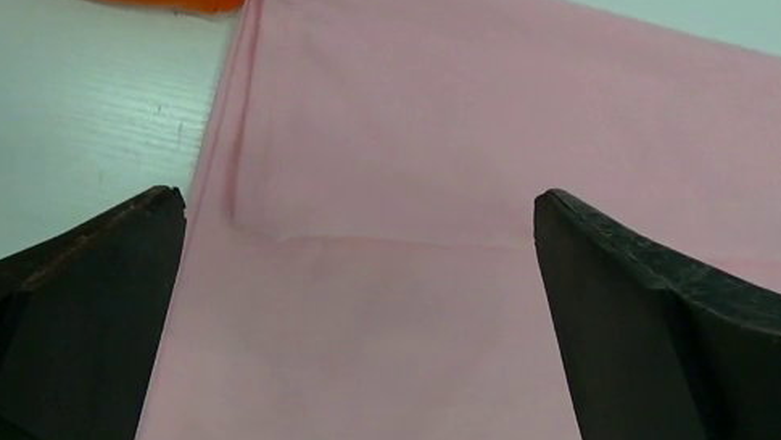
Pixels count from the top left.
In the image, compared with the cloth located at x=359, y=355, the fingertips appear higher.
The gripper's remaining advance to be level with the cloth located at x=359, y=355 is 2.6 centimeters.
